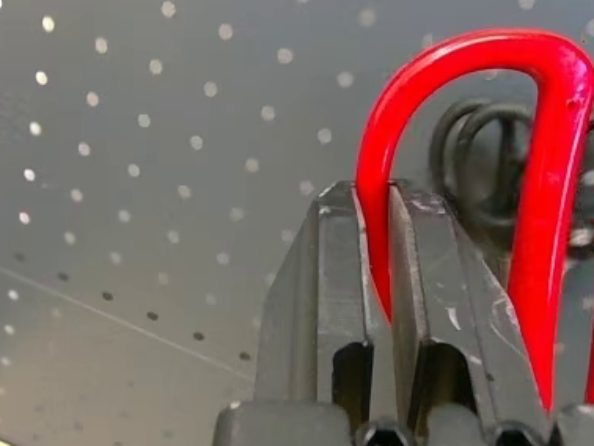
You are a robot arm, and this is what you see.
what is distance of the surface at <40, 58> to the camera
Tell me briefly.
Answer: Depth: 255 mm.
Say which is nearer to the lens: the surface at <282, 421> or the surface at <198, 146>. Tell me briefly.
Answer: That's the surface at <282, 421>.
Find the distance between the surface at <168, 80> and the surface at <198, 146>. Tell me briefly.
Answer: Roughly 29 mm.
